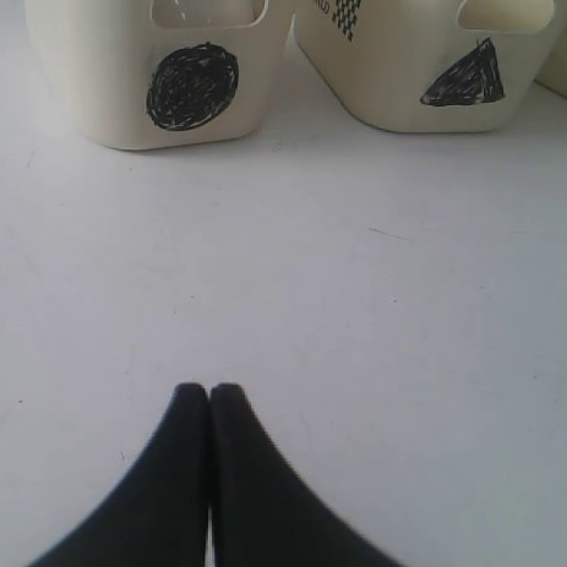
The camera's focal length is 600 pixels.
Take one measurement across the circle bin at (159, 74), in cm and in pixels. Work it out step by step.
Actual size: about 18.5 cm
Opposite edges: (48, 74), (274, 74)
Apparent size = 274 - 48 = 226 px
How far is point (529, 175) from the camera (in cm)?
52.9
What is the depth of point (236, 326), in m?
0.350
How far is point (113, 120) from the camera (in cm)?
46.0
